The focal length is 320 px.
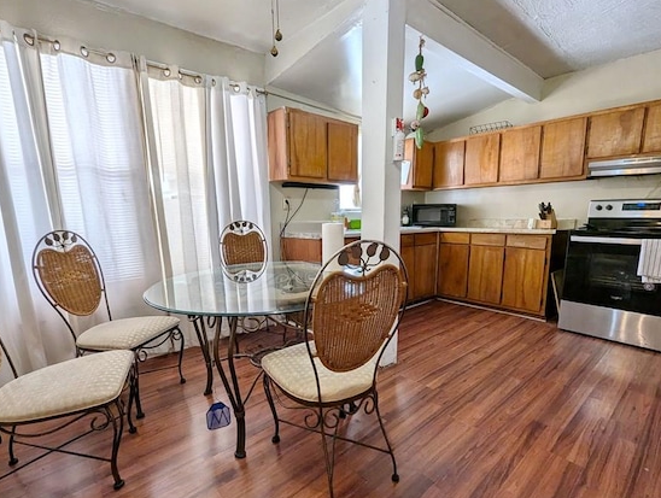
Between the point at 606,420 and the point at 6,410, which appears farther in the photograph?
the point at 606,420

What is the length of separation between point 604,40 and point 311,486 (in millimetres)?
3959

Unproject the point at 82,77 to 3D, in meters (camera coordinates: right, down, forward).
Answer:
(-1.60, -1.10, 2.15)

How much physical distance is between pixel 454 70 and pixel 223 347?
3307 mm

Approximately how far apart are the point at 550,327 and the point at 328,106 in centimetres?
321

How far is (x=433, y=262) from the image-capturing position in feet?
13.0

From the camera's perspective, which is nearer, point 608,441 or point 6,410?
point 6,410

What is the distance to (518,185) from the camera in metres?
3.76

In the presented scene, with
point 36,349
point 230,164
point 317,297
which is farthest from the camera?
point 230,164

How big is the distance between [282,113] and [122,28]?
1246 mm

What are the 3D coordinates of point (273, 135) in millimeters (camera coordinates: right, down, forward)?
(-536, -1053, 3080)

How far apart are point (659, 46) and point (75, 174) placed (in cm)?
481

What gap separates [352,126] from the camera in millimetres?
3511

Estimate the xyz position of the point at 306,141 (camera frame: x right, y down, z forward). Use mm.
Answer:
(-222, -1005, 3100)

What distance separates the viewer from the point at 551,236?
3127 mm

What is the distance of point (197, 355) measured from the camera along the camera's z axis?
8.35ft

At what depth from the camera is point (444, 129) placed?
15.0ft

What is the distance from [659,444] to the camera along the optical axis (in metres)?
1.48

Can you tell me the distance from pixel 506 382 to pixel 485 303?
5.60 ft

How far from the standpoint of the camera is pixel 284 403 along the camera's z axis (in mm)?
1865

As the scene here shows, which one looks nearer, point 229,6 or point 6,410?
point 6,410

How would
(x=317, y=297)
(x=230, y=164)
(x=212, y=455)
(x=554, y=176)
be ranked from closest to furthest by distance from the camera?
(x=317, y=297)
(x=212, y=455)
(x=230, y=164)
(x=554, y=176)

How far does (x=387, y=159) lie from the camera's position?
2120mm
